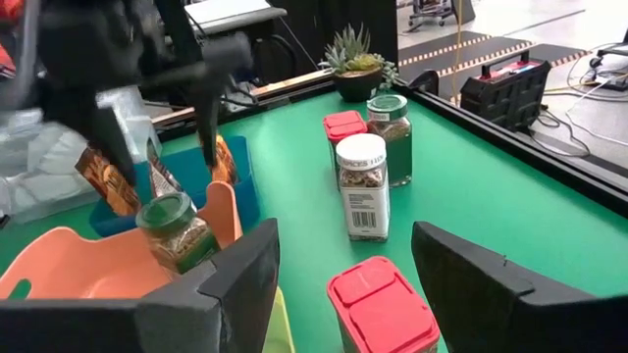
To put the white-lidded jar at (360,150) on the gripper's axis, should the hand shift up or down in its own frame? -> down
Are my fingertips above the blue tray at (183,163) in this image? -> no
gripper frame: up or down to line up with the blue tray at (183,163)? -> down
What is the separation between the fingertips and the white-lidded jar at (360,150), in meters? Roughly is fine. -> 0.18 meters
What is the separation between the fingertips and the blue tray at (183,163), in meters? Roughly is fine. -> 0.40 meters
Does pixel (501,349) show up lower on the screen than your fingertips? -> yes
